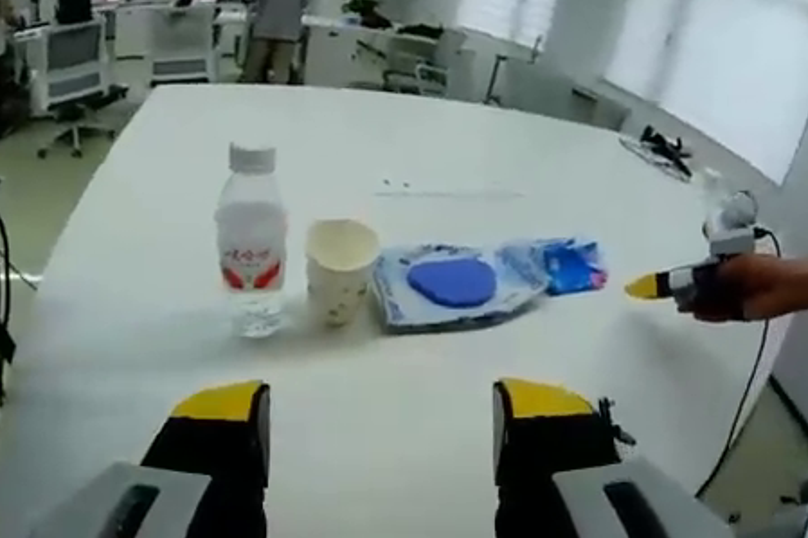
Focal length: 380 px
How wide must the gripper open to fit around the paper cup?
approximately 2.1 inches
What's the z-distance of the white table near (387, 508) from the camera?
approximately 8.5 inches
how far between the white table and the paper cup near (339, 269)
approximately 7.6 inches
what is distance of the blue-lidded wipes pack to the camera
approximately 16.6 inches
